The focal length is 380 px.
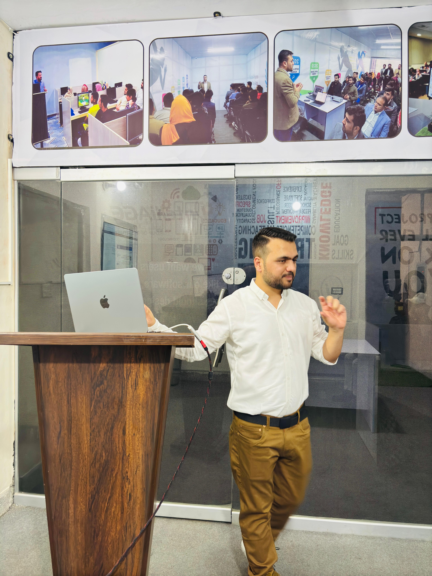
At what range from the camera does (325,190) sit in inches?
91.2

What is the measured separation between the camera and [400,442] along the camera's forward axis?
2293 mm

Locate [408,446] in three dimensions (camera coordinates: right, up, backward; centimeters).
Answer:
(117, -96, -229)

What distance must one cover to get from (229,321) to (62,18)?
2191 mm

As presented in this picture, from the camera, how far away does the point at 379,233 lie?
7.54 ft

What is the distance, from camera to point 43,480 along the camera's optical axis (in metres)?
1.20

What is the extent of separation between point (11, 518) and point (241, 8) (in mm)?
3472

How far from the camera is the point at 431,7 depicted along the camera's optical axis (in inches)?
85.4

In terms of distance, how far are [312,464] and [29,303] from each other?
214cm

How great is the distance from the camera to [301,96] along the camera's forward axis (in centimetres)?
229

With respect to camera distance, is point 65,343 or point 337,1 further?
point 337,1

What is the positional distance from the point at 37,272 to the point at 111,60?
4.82 ft

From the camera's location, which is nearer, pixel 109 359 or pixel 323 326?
pixel 109 359

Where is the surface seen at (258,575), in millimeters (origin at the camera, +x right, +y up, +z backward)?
(197, -1329, -1738)

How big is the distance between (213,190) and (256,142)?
1.30 ft

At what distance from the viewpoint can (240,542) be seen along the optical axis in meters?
2.20

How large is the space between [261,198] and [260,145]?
0.32 meters

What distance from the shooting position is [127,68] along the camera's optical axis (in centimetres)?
241

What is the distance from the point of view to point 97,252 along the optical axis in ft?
8.16

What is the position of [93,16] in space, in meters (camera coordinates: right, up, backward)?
(-0.77, 1.70, -2.35)

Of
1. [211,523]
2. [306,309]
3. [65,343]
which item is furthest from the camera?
[211,523]

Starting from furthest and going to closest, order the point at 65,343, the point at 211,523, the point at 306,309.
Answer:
the point at 211,523
the point at 306,309
the point at 65,343
